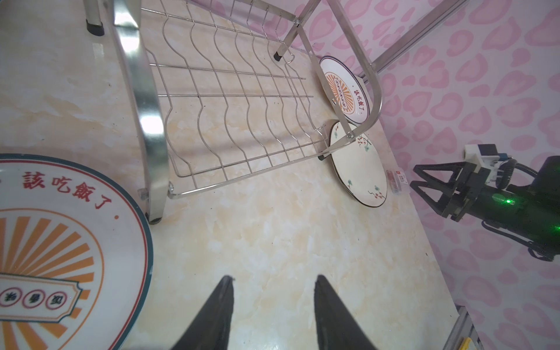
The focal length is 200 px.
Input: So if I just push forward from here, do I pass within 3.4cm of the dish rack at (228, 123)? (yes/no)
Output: no
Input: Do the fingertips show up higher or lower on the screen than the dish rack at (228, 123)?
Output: The fingertips are lower in the frame.
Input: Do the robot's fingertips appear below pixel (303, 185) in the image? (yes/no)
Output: Yes.
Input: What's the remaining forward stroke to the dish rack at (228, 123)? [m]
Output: Around 0.245m to go.
